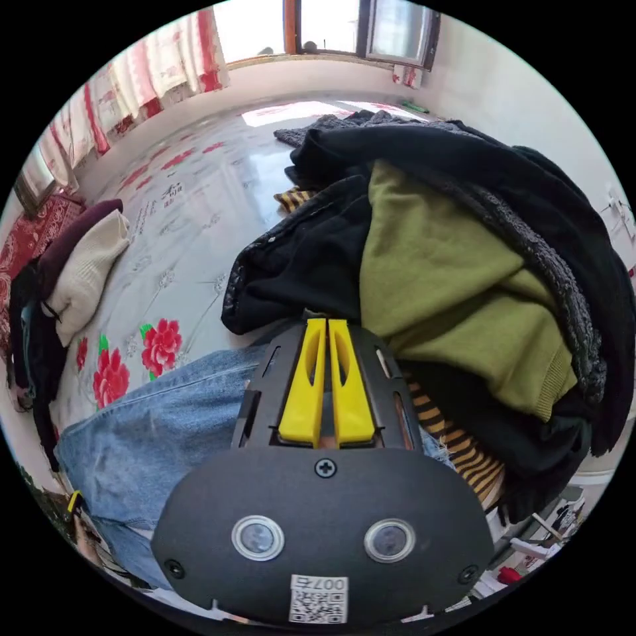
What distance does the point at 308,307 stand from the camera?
0.183m

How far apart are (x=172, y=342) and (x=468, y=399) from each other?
34.2cm

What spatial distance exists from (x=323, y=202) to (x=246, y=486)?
0.282m

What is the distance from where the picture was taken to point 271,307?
19.3 cm

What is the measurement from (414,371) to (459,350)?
52 millimetres

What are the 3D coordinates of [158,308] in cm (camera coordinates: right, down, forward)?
(-24.1, -2.3, 22.4)

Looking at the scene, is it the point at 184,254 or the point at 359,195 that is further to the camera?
the point at 184,254

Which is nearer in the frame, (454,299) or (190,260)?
(454,299)

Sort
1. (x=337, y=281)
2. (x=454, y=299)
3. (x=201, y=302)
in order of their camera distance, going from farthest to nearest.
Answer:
(x=201, y=302)
(x=337, y=281)
(x=454, y=299)

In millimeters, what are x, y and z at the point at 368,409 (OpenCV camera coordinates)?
(21, 33, 66)

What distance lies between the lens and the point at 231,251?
0.800 feet

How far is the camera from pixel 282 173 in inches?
12.09

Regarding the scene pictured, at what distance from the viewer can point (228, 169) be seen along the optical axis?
1.106ft

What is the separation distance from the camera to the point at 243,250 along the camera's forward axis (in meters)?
0.228

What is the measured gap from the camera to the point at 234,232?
256mm

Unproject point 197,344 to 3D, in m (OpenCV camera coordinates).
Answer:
(-0.147, 0.026, 0.203)

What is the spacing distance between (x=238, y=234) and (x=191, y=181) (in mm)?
324

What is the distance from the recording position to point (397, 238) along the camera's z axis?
6.27 inches

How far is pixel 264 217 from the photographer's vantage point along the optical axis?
0.262 meters

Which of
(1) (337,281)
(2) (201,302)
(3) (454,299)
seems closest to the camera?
(3) (454,299)

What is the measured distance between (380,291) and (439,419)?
136 mm

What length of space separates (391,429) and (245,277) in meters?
0.217
